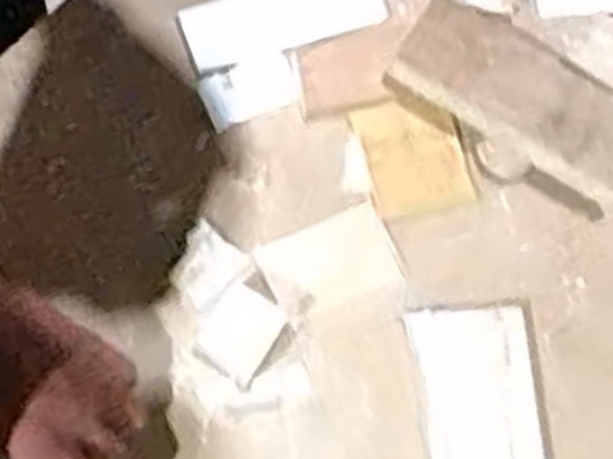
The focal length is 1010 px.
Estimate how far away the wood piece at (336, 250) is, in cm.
58.7
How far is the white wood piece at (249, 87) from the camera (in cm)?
60.8
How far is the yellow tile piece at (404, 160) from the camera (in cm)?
60.2
